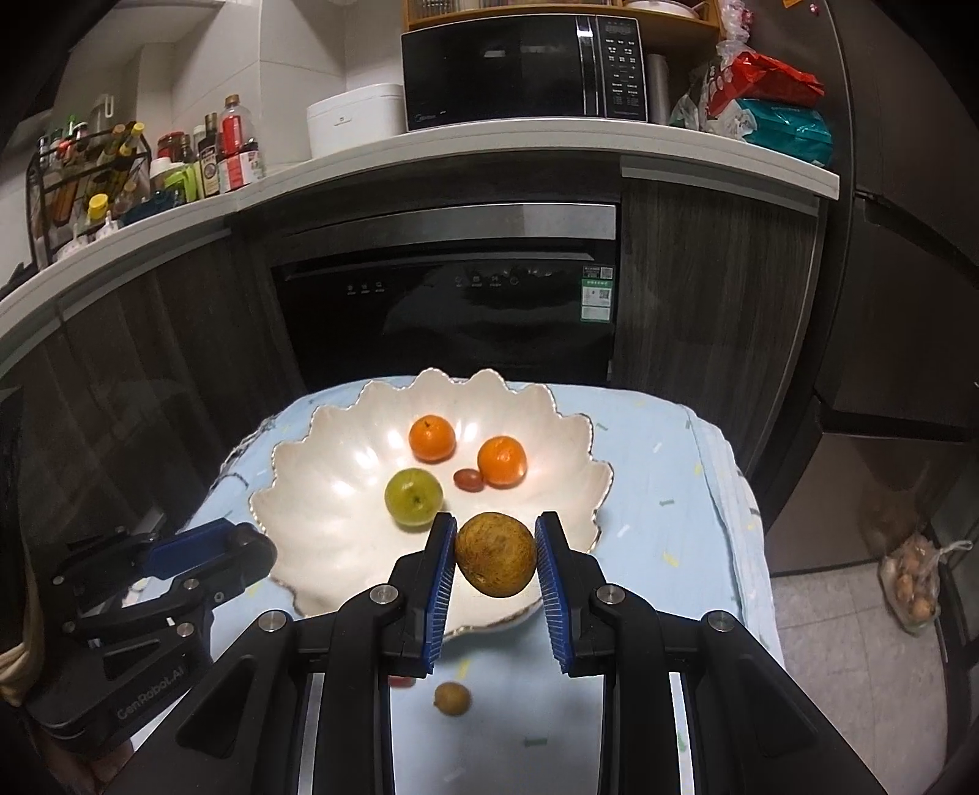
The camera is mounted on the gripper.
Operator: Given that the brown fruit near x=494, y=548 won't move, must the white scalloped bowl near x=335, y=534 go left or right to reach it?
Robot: right
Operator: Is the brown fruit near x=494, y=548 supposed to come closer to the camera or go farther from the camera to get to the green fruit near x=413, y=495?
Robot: farther
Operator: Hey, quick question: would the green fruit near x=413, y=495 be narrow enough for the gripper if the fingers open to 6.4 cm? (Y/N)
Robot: Y
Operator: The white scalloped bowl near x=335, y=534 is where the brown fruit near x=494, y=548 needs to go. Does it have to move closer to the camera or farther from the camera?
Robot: farther
